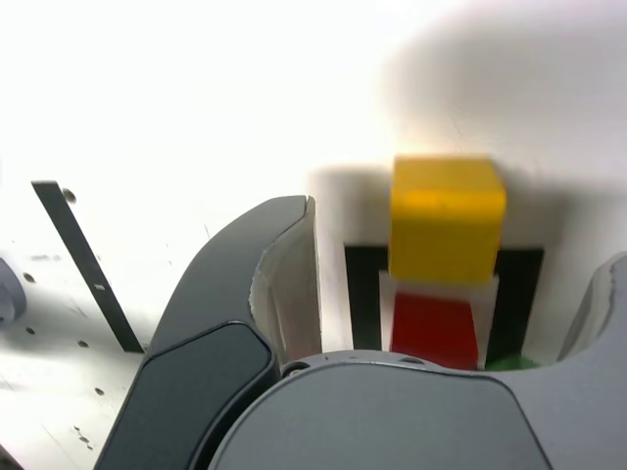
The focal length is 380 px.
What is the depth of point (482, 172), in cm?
15.4
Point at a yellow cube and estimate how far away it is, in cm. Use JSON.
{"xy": [447, 203], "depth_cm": 14.1}
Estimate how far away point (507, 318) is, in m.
0.21
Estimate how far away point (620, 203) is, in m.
0.16
